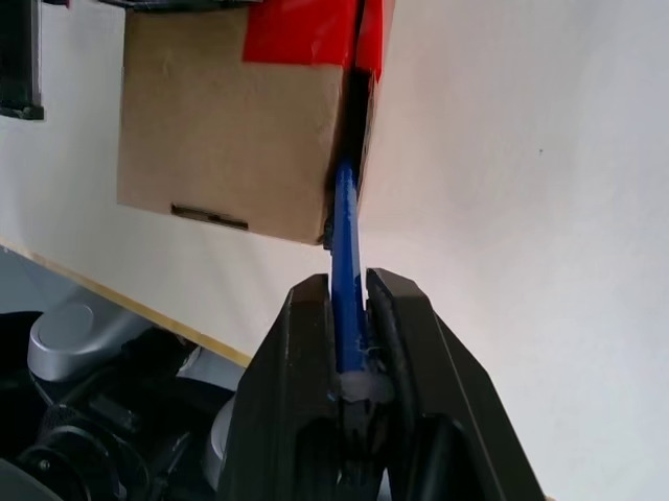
The depth at point (215,280) is 24.4 cm.
The camera's distance to point (299,80) comes out to 11.3 cm.
The actual distance between point (299,80) and the blue cutter at (347,282) is close to 6.2 cm.
Out of the blue cutter at (347,282) and point (539,266), closest to the camera is the blue cutter at (347,282).
Checking point (513,157) against point (224,276), the one with less depth is point (513,157).
